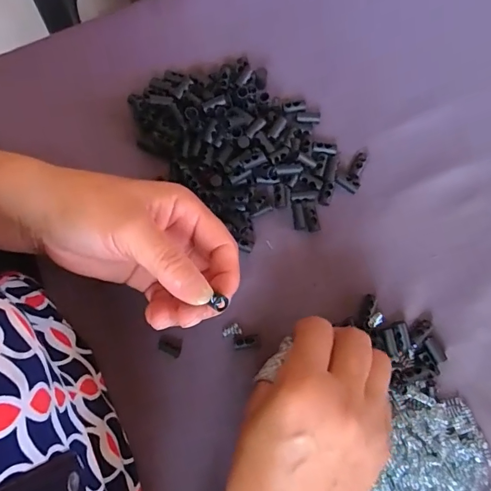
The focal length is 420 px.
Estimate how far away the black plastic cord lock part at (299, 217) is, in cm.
30.9
